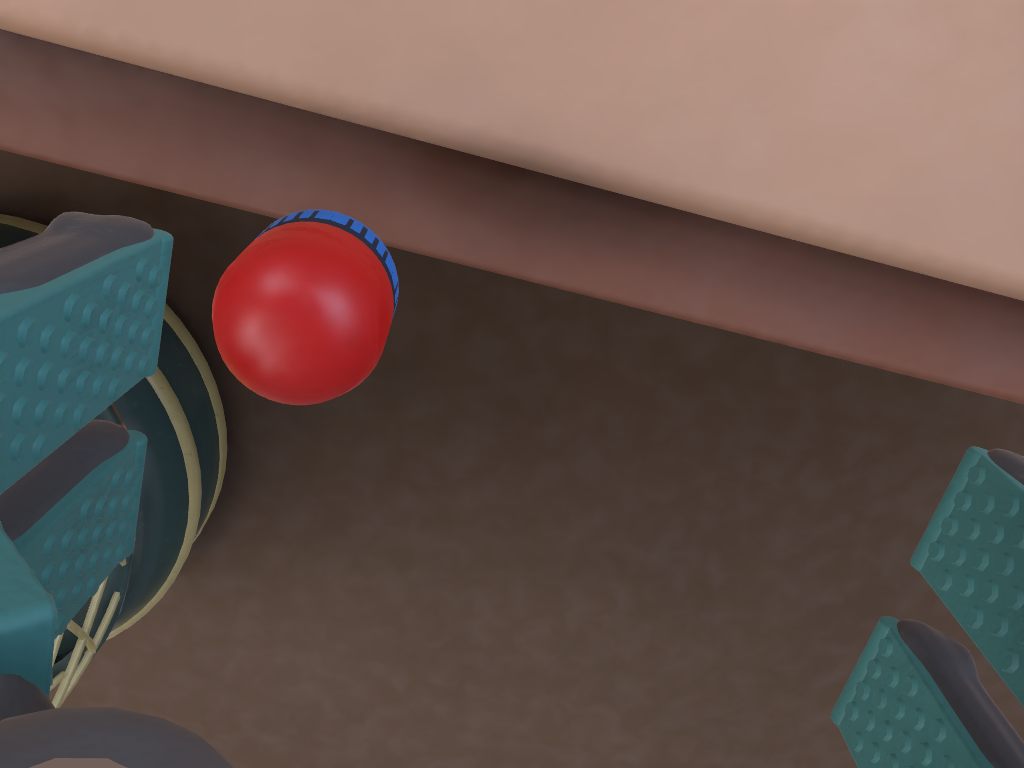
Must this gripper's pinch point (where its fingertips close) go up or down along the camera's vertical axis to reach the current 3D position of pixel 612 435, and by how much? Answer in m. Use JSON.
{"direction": "down", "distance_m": 0.054}

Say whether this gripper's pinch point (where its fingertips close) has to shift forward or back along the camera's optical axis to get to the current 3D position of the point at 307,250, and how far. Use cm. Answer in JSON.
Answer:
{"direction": "forward", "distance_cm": 12.0}

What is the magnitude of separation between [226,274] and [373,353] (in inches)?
1.88

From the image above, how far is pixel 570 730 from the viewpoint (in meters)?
1.412

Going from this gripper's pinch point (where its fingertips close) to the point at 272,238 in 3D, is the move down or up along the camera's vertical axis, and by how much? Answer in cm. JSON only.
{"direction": "up", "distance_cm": 5.9}

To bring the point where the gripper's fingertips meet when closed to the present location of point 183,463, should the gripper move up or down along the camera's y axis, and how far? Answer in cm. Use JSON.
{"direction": "down", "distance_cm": 7.7}

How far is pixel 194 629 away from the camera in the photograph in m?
1.312

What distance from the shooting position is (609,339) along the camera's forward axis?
1.147 metres

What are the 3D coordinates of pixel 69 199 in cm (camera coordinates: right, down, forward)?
(-53.5, -22.3, 105.5)

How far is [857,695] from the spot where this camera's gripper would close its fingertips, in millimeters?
59

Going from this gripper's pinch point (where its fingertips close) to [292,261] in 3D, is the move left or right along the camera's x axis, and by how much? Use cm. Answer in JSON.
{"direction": "left", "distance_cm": 6.5}

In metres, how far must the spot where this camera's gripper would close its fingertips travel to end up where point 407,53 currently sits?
0.211

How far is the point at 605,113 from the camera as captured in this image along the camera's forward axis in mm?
301

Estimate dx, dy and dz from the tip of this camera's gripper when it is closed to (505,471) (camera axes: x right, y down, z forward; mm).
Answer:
(-13, 106, 1092)

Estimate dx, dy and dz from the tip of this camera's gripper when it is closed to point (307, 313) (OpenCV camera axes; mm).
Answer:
(-61, -36, 116)

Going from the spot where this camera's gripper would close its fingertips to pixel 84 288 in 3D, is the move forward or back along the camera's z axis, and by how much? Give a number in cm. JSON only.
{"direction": "back", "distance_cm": 3.5}

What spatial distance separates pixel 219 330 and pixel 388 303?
1.99 inches

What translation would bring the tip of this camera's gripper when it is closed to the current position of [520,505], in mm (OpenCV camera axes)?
(8, 156, 1115)

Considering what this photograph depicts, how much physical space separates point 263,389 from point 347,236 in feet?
0.175

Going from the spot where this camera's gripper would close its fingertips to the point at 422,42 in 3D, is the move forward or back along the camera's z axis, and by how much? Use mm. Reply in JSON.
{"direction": "forward", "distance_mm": 163}
